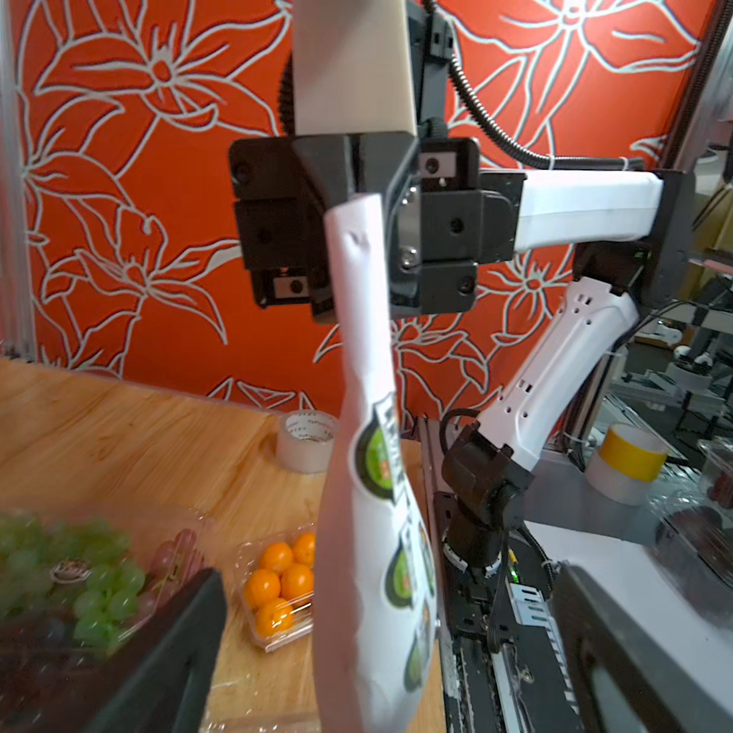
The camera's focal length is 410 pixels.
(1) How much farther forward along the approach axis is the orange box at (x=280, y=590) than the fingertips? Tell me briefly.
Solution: Looks like 182 millimetres.
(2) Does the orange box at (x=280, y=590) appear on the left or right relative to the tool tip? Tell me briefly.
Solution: It's left for the orange box at (x=280, y=590).
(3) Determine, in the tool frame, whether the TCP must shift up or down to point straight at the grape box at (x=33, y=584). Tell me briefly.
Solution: Go down.
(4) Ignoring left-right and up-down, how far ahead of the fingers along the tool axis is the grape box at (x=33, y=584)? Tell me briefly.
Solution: Approximately 125 millimetres.
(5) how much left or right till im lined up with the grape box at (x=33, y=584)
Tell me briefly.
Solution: My estimate is 245 millimetres to the left.
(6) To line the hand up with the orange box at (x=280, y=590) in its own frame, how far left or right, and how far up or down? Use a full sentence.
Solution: The gripper should go 95 millimetres to the left and 263 millimetres down.
